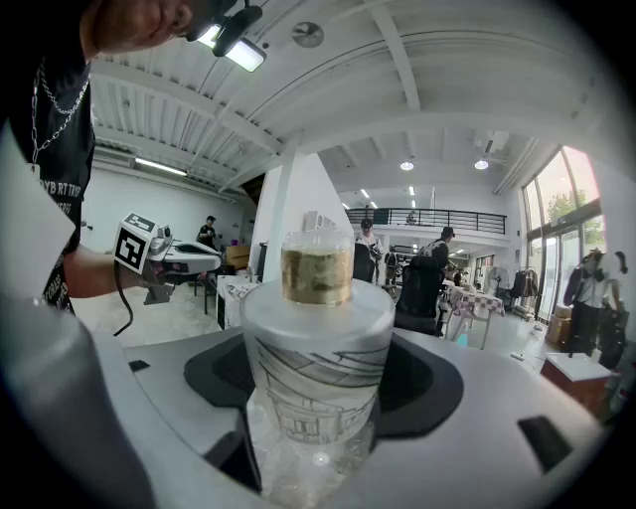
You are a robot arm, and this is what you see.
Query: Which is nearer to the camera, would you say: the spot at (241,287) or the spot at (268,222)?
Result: the spot at (241,287)
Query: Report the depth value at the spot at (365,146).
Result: 18.3 feet
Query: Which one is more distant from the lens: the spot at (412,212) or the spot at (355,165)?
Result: the spot at (355,165)
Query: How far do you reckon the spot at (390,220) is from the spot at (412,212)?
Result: 3.6 feet
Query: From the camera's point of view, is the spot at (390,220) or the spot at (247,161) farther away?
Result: the spot at (390,220)
